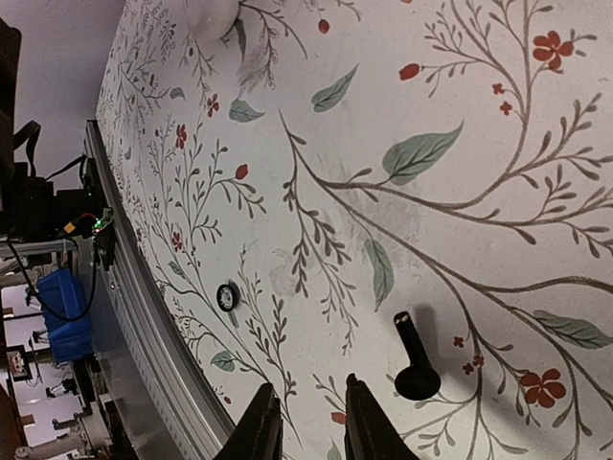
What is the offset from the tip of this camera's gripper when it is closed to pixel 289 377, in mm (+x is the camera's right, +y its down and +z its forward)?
(-11, 24, 62)

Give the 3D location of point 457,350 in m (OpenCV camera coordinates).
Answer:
(0.051, 0.041, 0.097)

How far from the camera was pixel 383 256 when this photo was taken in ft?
0.379

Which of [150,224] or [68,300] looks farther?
[68,300]

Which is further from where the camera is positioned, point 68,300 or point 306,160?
point 68,300

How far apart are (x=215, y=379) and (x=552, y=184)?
229mm

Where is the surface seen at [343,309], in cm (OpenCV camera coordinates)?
(1.4, 3.3, 13.0)

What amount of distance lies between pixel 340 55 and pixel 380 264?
0.278ft

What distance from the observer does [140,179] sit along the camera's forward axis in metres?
0.282

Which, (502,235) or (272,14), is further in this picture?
(272,14)

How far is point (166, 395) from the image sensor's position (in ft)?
0.949

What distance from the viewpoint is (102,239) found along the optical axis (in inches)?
14.56

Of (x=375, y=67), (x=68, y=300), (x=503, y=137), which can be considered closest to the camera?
(x=503, y=137)

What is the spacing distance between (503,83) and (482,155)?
2.4cm

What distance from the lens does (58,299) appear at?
26.31 inches

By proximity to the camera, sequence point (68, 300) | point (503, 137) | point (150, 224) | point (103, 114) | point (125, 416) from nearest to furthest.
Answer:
1. point (503, 137)
2. point (150, 224)
3. point (103, 114)
4. point (125, 416)
5. point (68, 300)

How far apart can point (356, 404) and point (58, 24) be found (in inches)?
24.89

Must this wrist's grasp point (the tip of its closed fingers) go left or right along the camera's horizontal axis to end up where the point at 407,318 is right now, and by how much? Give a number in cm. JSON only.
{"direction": "right", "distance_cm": 3.3}

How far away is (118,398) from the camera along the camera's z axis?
0.525 metres

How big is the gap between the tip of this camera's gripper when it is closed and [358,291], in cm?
4.5

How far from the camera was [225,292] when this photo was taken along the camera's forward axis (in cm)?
18.1

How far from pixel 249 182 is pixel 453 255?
0.350ft

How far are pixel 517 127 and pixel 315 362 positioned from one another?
0.126 meters

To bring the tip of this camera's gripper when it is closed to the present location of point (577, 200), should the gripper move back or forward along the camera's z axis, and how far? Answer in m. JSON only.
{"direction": "back", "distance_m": 0.024}

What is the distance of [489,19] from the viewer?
79 mm

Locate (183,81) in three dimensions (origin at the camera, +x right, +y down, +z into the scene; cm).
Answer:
(-9.2, -10.8, 21.4)

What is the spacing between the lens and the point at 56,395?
95.93 inches
